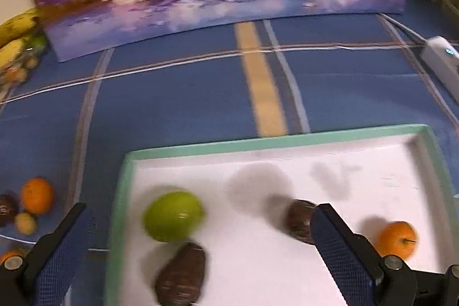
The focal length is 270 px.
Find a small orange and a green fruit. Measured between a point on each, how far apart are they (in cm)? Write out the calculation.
Small orange: at (37, 192), depth ≈ 23.6 cm
Green fruit: at (176, 214), depth ≈ 19.3 cm
Difference across the image ≈ 15.0 cm
Depth difference = 23.6 − 19.3 = 4.3 cm
Total distance = √(difference across the image² + depth difference²) = √(15.0² + 4.3²) = 15.6 cm
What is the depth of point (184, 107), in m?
0.289
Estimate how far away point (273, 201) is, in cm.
21.7
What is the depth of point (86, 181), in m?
0.262
